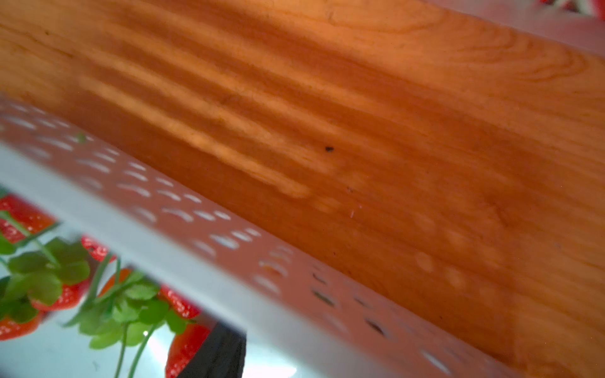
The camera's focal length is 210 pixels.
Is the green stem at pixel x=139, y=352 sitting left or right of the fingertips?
Confirmed: left.
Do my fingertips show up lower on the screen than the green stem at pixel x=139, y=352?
No.
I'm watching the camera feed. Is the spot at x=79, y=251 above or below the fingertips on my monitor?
In the camera image, the spot at x=79, y=251 is above the fingertips.
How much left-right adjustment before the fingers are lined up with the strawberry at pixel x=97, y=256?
That's 101 mm left.
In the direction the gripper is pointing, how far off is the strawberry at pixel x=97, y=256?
That'd be 17 mm.
